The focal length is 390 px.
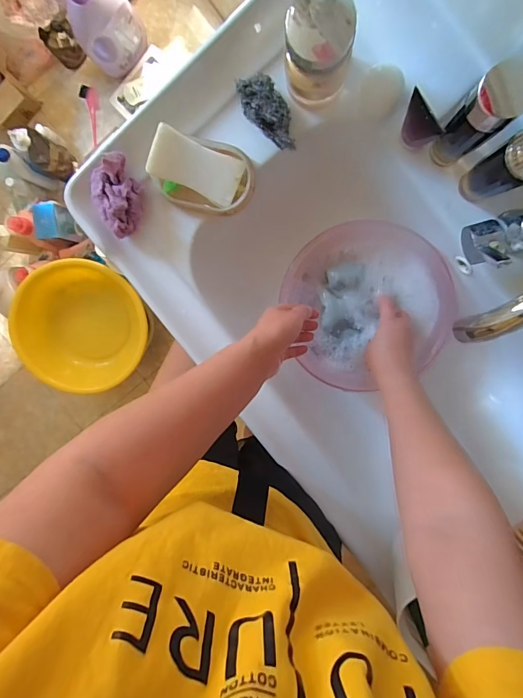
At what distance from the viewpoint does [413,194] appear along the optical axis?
503 millimetres

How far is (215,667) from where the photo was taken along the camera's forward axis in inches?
7.73

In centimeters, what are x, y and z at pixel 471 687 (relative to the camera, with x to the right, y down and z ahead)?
(11.7, 18.8, 22.2)

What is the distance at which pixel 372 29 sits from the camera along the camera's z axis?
442 millimetres

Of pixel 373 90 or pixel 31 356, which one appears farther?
pixel 31 356

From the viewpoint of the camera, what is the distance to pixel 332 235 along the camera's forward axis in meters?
0.572

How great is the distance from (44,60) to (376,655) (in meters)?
1.560

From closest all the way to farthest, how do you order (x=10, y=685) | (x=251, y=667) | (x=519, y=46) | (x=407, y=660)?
(x=10, y=685) < (x=251, y=667) < (x=407, y=660) < (x=519, y=46)

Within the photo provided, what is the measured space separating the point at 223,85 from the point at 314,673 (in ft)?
1.870

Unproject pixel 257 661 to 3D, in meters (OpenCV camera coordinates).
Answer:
(-0.002, 0.152, 0.191)

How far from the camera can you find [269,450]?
554 mm

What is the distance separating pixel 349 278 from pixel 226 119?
26.7 cm

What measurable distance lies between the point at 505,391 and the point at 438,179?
31.3 cm

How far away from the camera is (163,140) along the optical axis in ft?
1.468

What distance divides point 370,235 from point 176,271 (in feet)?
0.924

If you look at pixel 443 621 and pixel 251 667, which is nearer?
pixel 251 667

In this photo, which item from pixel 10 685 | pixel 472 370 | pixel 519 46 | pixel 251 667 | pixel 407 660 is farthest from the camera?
pixel 472 370

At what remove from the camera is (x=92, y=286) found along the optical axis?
1.228 m

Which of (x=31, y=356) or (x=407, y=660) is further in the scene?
(x=31, y=356)

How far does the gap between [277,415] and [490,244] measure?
0.335 meters

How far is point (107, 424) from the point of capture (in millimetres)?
292

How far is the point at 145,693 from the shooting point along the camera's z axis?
16.8 centimetres

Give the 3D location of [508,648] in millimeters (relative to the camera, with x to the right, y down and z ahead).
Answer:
(146, 177, 236)
